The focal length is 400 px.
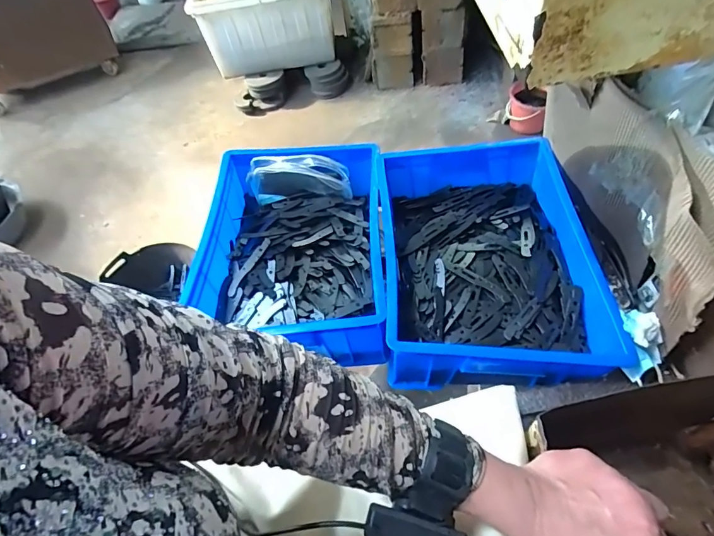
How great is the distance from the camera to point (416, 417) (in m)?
0.310

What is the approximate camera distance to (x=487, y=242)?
687mm

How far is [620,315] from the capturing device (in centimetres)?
51.7

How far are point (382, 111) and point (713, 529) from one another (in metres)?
1.872

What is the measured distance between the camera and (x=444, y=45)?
2006 mm

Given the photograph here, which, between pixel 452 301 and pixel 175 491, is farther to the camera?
pixel 452 301

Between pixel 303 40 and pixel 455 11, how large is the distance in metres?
0.737

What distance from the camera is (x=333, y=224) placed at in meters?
0.771

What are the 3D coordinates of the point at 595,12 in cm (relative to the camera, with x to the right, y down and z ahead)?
(19.5, -20.8, 32.0)

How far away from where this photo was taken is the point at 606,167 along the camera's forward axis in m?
0.541

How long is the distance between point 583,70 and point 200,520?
0.446 meters

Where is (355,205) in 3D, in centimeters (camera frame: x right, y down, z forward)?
(-0.3, -12.5, 79.3)

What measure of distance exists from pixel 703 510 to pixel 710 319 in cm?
23.1

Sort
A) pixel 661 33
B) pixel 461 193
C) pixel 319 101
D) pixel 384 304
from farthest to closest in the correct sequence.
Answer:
pixel 319 101 → pixel 461 193 → pixel 384 304 → pixel 661 33

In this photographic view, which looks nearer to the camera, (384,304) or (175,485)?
(175,485)

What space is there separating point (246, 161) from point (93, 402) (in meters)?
0.660

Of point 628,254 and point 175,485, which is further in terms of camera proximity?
point 628,254

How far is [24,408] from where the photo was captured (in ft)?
0.548

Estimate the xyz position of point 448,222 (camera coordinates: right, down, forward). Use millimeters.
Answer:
(164, -81, 716)

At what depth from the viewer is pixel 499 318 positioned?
0.603m

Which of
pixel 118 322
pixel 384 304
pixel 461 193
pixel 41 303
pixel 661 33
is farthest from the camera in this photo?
pixel 461 193

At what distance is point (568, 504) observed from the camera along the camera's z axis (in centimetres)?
30.4

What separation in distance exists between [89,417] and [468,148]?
69.0 centimetres
